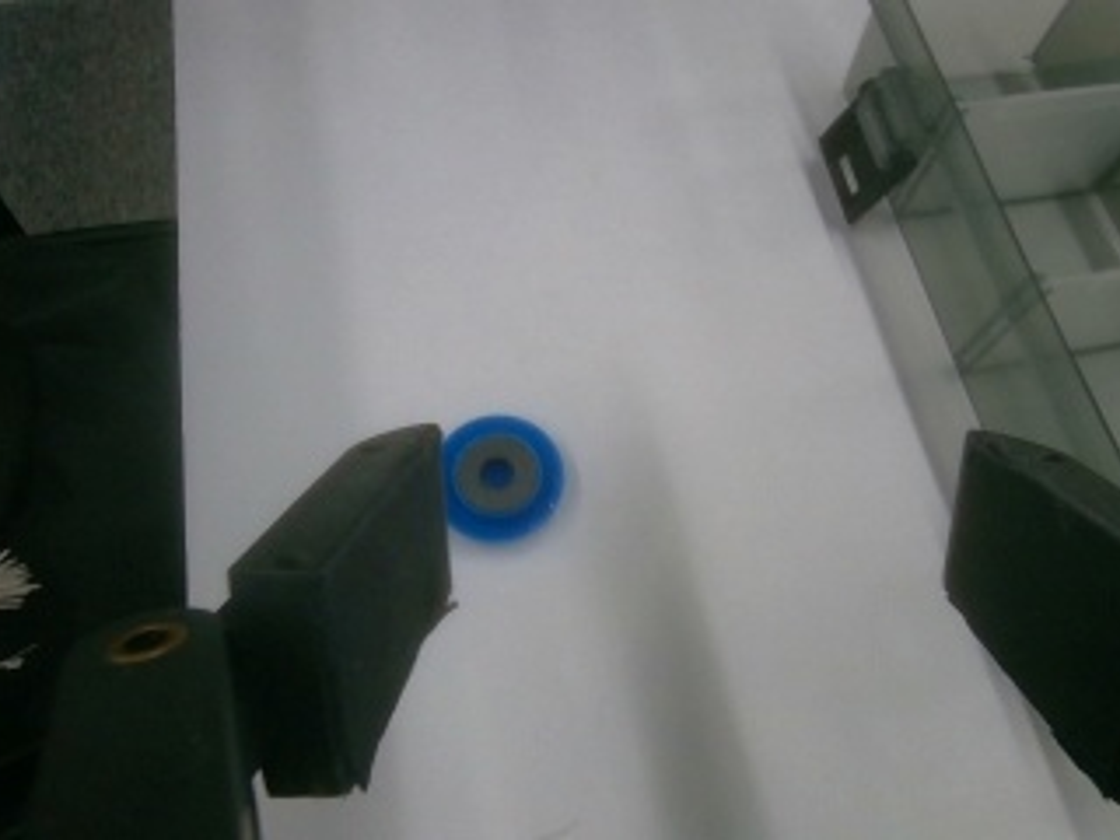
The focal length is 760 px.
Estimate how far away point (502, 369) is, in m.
0.186
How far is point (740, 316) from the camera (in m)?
0.197
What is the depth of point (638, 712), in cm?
16.0
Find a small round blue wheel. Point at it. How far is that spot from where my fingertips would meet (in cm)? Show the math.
Where the fingertips would meet: at (688, 464), depth ~ 11.2 cm
Small round blue wheel: at (502, 463), depth ~ 17.5 cm
Ahead = object depth - fingertip depth = 17.5 - 11.2 = 6.3 cm
Right of the fingertips ~ -3.8 cm
Down from the fingertips ~ 0.4 cm
Distance = sqrt(ahead**2 + right**2 + down**2) = sqrt(6.3**2 + (-3.8)**2 + 0.4**2) = 7.4 cm
